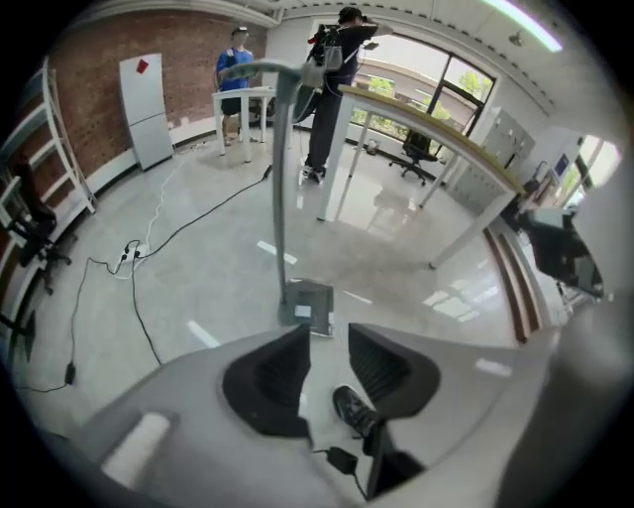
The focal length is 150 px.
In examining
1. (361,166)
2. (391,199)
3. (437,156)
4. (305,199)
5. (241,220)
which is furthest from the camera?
(437,156)

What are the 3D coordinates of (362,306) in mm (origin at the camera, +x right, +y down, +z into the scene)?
(149, 197, 522)

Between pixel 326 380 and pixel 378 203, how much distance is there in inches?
39.26

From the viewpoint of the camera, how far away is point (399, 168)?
159.3 cm

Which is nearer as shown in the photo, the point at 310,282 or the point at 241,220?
the point at 310,282

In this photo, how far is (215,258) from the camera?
1.797 ft

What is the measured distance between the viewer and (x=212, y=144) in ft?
4.831

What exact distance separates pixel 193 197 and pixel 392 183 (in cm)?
158.0

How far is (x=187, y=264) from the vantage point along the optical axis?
1.662 ft

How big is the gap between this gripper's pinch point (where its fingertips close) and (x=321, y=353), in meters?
0.399

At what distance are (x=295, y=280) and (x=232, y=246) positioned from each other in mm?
323

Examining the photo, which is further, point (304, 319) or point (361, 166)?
point (361, 166)

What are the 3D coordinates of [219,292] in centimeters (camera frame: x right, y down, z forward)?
(-37.2, 14.5, 47.3)

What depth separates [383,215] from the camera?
87.7 cm

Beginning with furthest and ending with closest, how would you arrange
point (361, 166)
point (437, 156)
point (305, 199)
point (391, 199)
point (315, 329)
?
1. point (437, 156)
2. point (361, 166)
3. point (391, 199)
4. point (305, 199)
5. point (315, 329)

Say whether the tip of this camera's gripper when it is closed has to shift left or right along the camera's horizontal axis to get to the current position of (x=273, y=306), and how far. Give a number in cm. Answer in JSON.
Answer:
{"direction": "left", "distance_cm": 17.1}

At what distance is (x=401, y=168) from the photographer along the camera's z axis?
5.264ft

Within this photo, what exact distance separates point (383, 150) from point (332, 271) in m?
2.485

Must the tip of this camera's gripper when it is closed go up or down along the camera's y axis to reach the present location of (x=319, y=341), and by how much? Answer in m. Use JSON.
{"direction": "down", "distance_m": 0.231}

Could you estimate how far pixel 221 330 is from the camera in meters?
0.400

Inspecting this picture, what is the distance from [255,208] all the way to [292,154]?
94.1 cm

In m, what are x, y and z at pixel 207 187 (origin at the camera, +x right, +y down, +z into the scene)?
(-0.795, -0.458, 0.845)

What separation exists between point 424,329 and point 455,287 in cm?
34.9

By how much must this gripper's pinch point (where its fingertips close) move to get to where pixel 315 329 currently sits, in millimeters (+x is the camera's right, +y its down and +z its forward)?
(-28, 199, 345)

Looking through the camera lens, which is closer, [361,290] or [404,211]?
[361,290]

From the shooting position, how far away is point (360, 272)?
23.98 inches

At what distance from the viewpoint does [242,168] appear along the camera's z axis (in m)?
1.043
